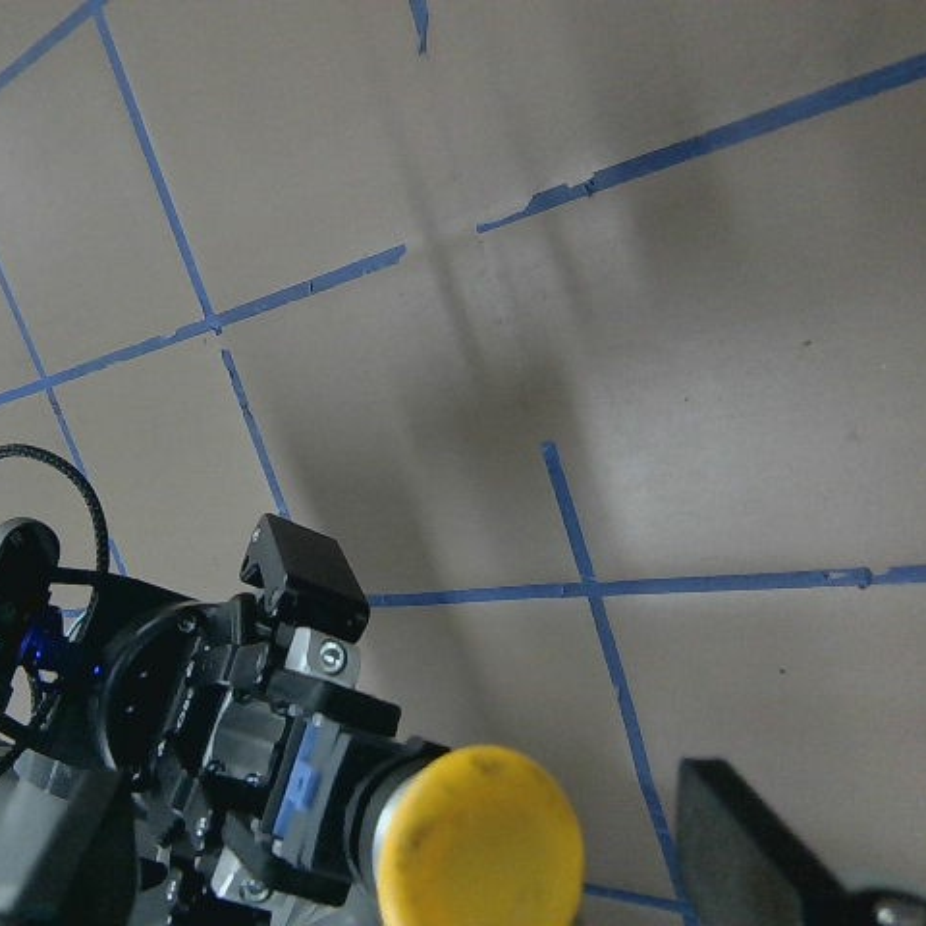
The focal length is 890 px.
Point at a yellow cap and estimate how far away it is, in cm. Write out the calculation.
Pixel: (481, 849)
Edges: (384, 836), (581, 836)
Size in pixels = 581 − 384 = 197 px
Physical size ≈ 3.7 cm
Depth = focal length × physical size / size in pixels = 890 × 3.7 / 197 = 16.7 cm
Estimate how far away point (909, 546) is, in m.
0.45
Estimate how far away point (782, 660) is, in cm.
51.4
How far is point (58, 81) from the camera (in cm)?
68.5
